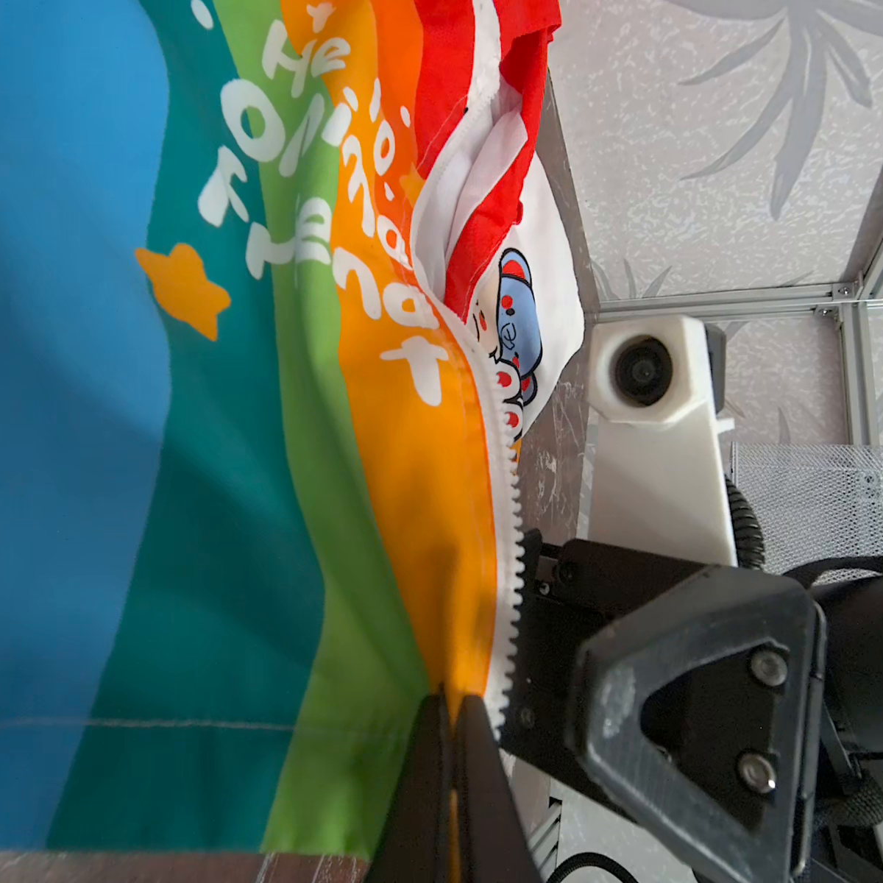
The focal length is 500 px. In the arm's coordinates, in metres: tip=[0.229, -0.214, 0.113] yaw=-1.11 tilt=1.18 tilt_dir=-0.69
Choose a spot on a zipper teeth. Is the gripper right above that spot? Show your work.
Zipper teeth: pixel (507, 550)
Spot straight below the gripper: (450, 726)
Gap right in the picture ≈ 0.033 m
Gap up in the picture ≈ 0.022 m
Picture right, in the arm's axes = (cos(yaw), sin(yaw)) = (cos(-1.11), sin(-1.11)) = (0.445, -0.896)
Picture up, in the arm's axes = (-sin(yaw), cos(yaw)) = (0.896, 0.445)
Move = gap right · picture right + gap up · picture up = 0.033 · (0.445, -0.896) + 0.022 · (0.896, 0.445) = (0.034, -0.020) m
Target = tip + move = (0.229, -0.214) + (0.034, -0.020) = (0.263, -0.234) m
Length of the move = √(0.034² + (-0.020)²) = 0.039 m
Lined up (within 0.02 m)? 0.039 ≥ 0.02, so no
